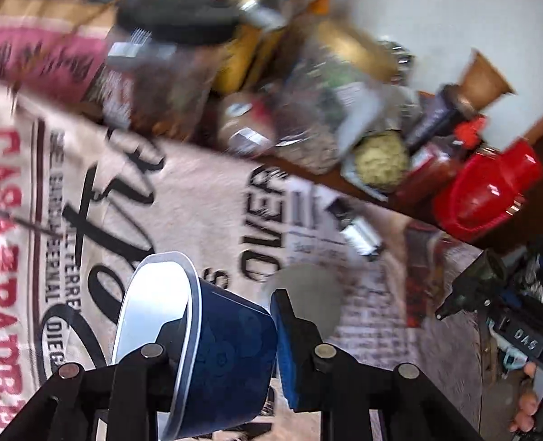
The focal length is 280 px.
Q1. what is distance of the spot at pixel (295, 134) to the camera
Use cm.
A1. 28.7 centimeters.

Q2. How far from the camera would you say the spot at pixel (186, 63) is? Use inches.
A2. 6.3 inches.

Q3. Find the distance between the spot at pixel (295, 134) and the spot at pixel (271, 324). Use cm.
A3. 22.7 centimeters.

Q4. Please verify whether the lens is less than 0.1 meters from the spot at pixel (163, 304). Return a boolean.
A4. False

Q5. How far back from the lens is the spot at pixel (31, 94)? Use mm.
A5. 140 millimeters.

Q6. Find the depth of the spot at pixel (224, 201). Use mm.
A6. 248 millimeters.

